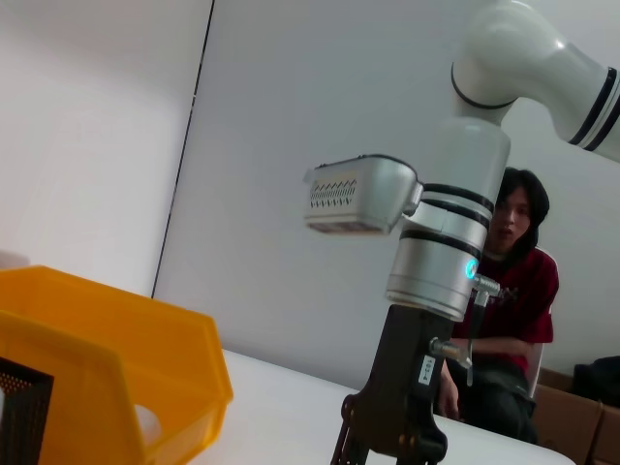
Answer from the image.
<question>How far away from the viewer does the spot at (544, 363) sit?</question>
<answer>2.444 meters</answer>
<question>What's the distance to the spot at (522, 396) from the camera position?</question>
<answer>1.677 meters</answer>
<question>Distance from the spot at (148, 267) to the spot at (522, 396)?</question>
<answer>1.263 meters</answer>
